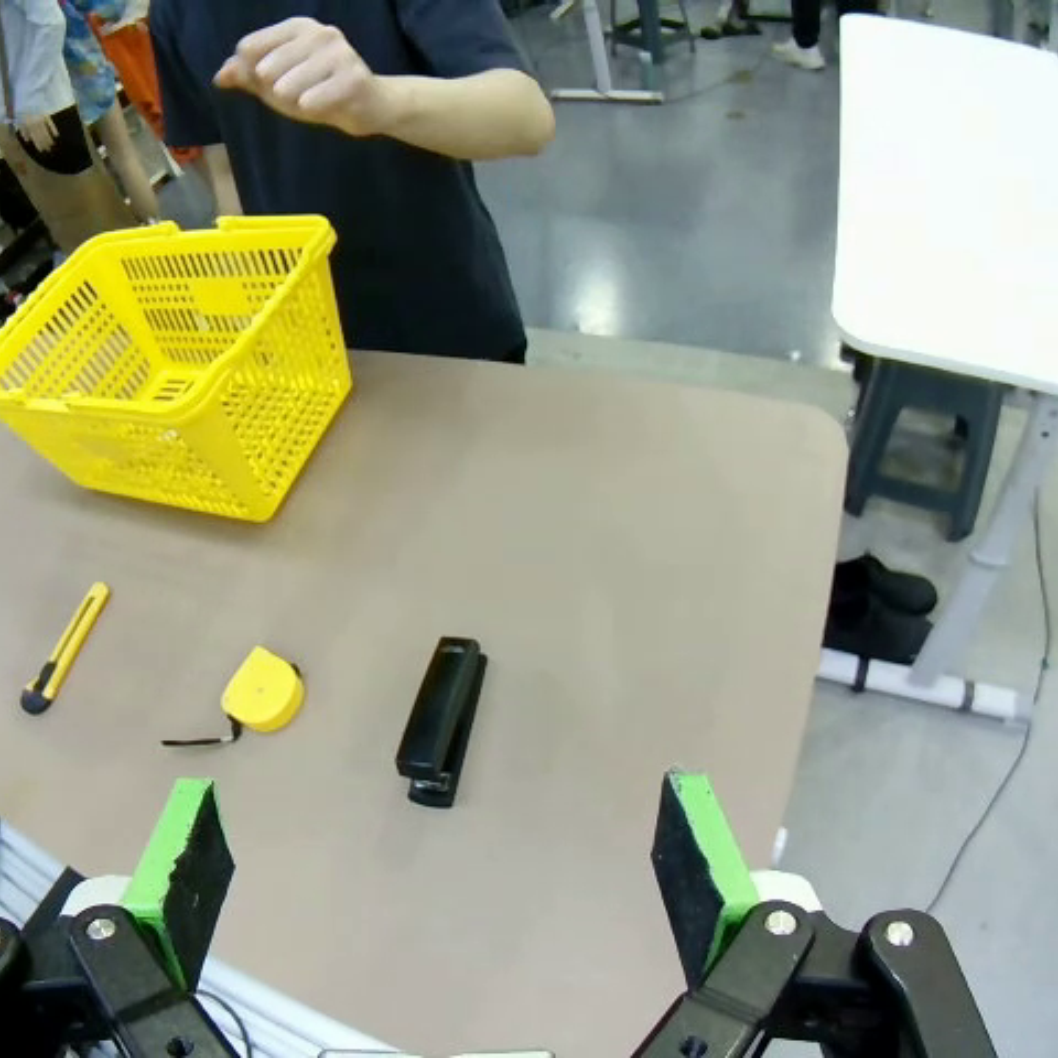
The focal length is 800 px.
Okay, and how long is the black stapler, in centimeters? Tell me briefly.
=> Along its longest axis, the black stapler measures 11.9 cm.
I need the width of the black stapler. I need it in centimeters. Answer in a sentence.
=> The span of the black stapler from edge to edge is 4.1 cm.
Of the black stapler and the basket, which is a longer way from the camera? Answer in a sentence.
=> Of the black stapler and the basket, the one sitting further away is the basket.
